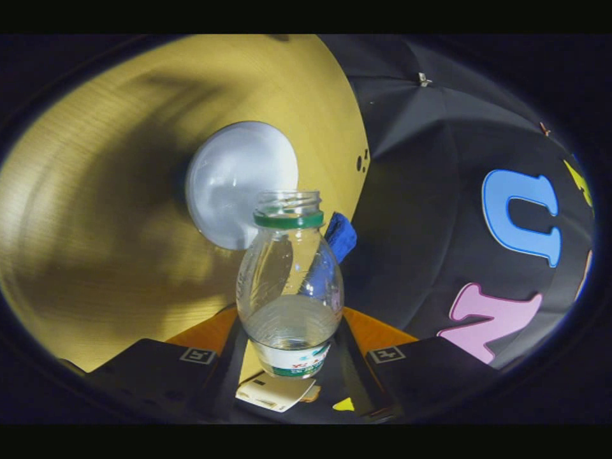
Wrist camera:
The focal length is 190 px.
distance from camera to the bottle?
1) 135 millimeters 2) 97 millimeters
2
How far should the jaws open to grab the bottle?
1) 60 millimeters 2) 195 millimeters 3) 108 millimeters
1
